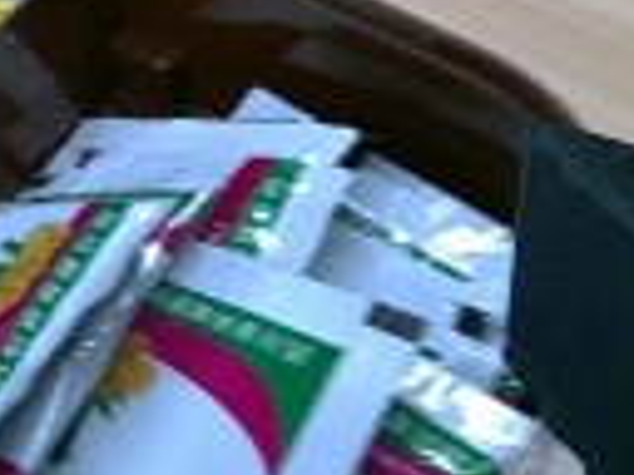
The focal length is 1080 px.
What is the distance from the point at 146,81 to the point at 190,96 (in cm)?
1.1

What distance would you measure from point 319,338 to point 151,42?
9.9cm

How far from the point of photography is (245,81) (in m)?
0.23

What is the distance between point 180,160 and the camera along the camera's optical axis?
21.2 centimetres

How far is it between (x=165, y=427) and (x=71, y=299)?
0.03m

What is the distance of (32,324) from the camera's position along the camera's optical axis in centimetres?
17.8

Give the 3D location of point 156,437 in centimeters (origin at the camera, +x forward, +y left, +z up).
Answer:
(17.3, 2.6, -3.2)

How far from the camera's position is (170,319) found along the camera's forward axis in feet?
0.60

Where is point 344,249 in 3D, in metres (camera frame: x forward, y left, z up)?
(0.196, -0.004, -0.002)

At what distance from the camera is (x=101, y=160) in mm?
226

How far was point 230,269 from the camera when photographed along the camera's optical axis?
0.611 ft

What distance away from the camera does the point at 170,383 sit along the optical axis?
0.18 metres

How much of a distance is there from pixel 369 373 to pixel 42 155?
0.11 m

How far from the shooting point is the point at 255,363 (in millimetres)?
174

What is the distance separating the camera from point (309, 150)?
20.0 cm

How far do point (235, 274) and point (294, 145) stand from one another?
30 millimetres

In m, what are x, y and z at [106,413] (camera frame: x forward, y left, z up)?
(0.178, 0.035, -0.029)
